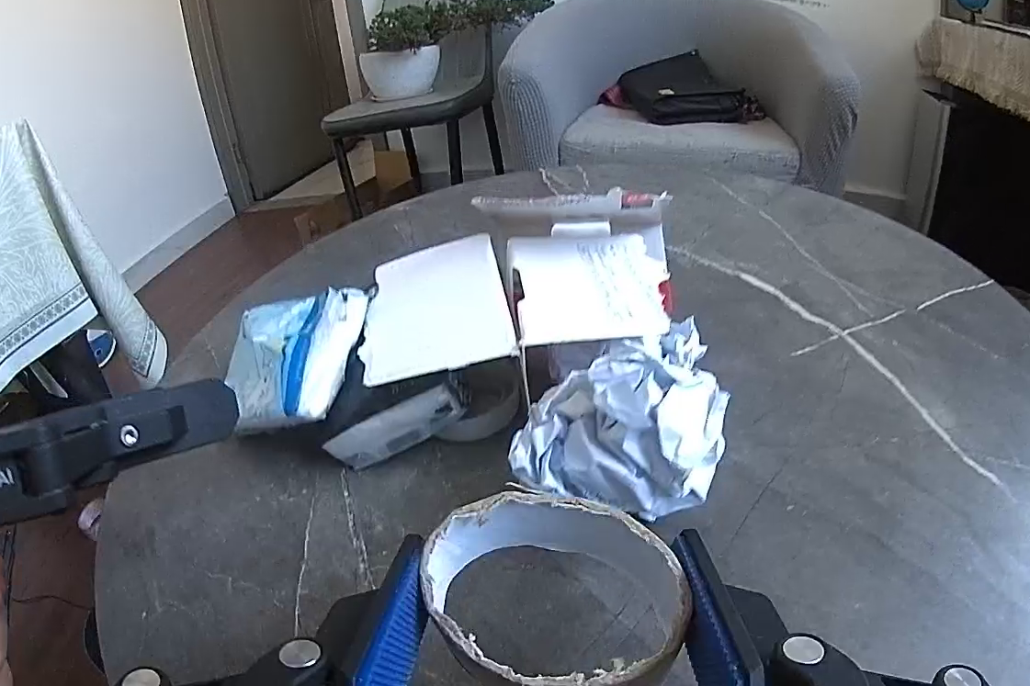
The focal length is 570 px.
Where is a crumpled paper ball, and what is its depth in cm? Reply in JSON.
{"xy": [625, 433], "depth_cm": 13.7}
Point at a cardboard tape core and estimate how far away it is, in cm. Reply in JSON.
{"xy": [556, 608], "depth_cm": 14.8}
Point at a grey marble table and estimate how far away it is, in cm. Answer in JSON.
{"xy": [919, 511], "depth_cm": 15.5}
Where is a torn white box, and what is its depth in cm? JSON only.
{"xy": [542, 291], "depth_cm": 19.0}
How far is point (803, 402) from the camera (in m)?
0.201
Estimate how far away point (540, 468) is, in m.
0.146
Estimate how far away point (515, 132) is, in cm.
102.4
